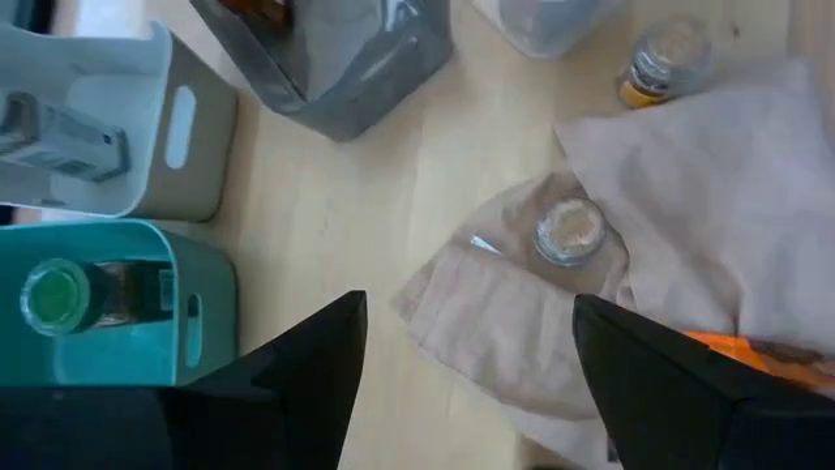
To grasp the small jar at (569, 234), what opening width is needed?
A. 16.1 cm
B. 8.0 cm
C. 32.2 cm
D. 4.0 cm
D

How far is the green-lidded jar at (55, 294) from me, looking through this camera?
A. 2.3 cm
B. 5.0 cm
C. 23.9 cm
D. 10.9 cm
C

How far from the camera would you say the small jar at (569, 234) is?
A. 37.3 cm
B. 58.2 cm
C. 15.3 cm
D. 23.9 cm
D

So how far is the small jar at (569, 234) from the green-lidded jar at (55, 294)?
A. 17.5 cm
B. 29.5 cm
B

